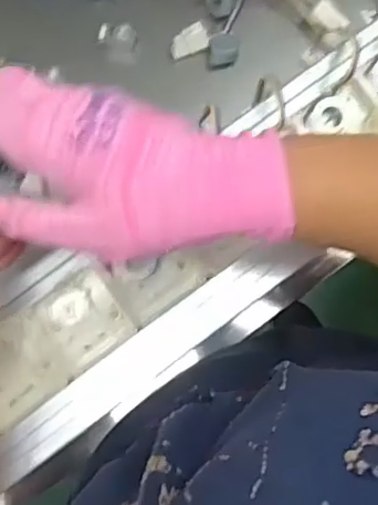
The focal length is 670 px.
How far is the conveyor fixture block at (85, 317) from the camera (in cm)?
41.0
